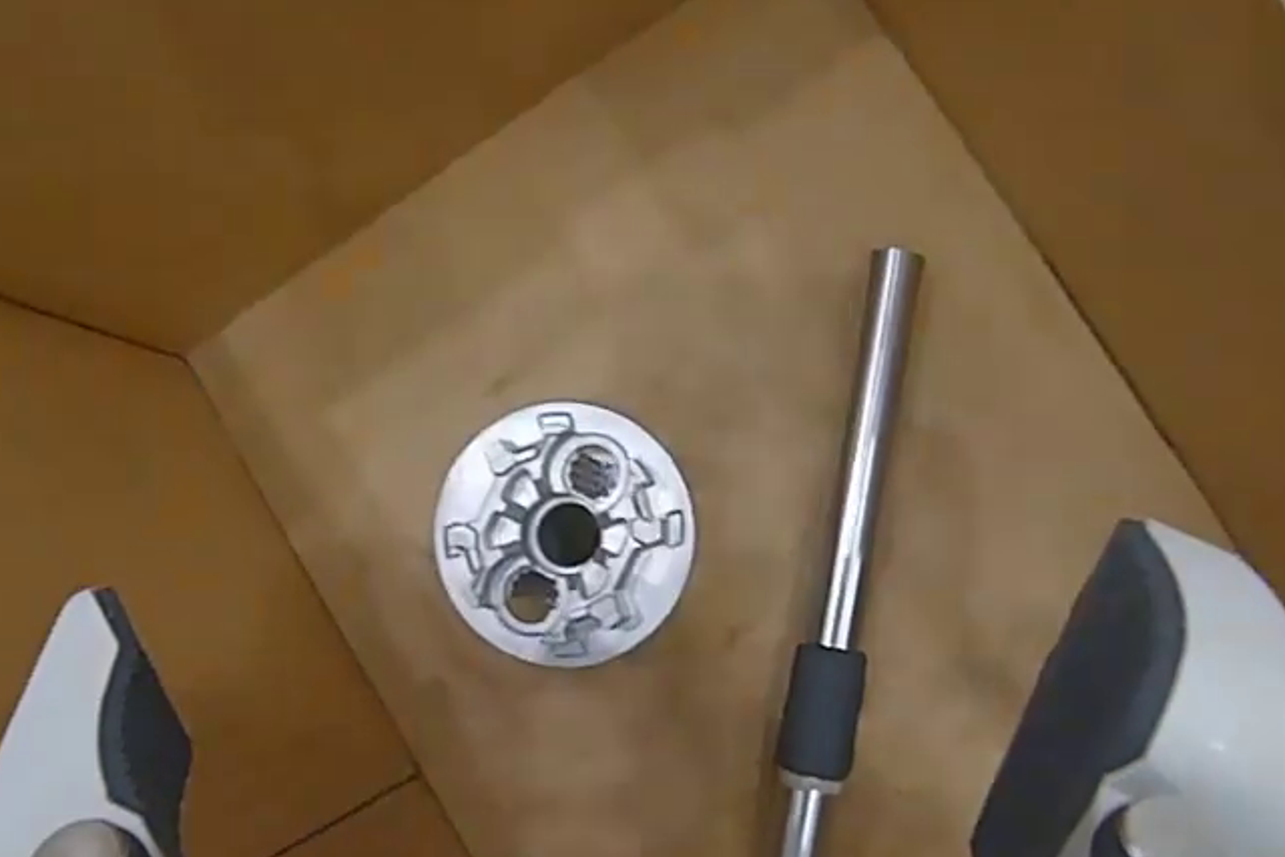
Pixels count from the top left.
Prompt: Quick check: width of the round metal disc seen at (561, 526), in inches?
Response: 2.9 inches

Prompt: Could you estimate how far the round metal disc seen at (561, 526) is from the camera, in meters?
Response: 0.275 meters or so.

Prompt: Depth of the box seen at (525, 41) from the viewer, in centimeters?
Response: It's roughly 26.3 centimeters from the lens.

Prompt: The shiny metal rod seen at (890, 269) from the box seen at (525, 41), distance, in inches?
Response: 4.6 inches or so.

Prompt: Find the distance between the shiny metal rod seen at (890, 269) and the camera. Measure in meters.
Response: I'd estimate 0.262 meters.

